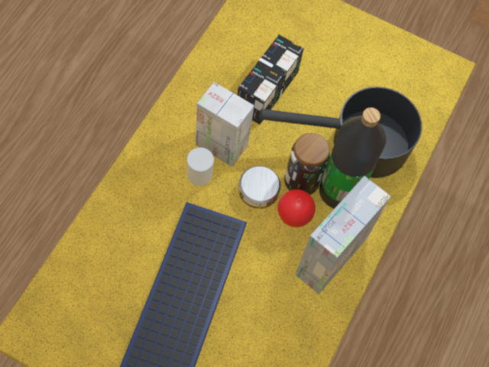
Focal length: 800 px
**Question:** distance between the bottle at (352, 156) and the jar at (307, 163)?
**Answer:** About 0.11 meters

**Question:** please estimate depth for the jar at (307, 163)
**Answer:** About 1.54 meters

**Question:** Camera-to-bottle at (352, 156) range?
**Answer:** About 1.45 meters

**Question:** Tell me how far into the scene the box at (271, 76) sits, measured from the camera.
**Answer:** About 1.68 meters

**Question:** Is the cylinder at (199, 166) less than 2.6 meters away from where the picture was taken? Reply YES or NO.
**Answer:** YES

